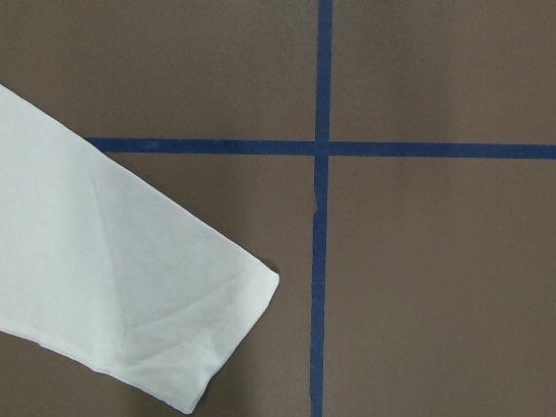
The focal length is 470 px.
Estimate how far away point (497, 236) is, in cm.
33.6
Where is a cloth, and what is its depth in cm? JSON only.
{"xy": [99, 272], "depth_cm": 33.9}
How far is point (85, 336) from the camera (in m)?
0.343
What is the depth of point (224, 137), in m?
0.332
